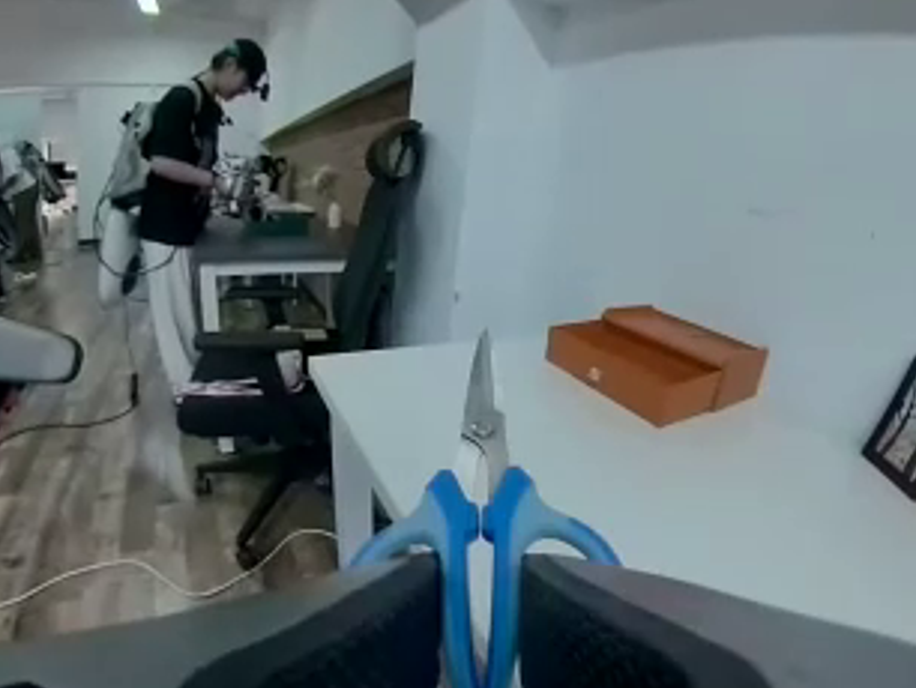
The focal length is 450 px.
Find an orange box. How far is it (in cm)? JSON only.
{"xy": [660, 387], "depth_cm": 60.8}
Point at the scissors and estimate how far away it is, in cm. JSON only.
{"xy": [447, 518], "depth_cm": 11.6}
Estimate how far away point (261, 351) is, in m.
1.09
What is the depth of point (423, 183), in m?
1.36
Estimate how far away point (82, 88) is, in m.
4.16
